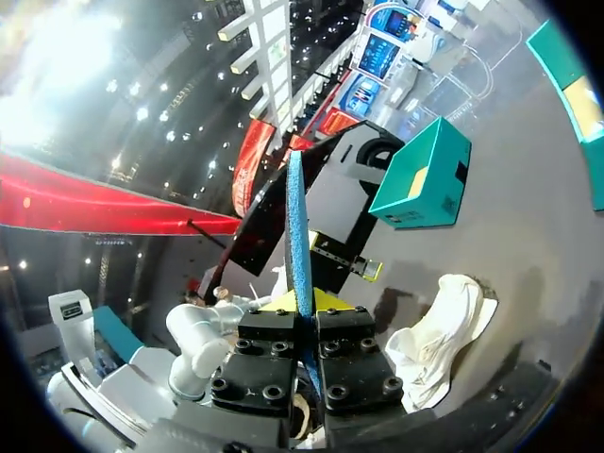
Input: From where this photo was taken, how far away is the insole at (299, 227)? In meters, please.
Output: around 0.10 m
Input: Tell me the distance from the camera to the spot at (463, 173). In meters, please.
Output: around 0.43 m
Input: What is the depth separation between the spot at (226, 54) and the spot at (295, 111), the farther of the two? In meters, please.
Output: around 2.46 m
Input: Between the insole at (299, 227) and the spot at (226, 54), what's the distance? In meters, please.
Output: around 7.00 m
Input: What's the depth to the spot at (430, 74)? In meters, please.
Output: around 3.66 m
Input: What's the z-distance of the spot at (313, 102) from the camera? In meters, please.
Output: around 6.85 m
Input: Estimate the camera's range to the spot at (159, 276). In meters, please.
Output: around 5.52 m
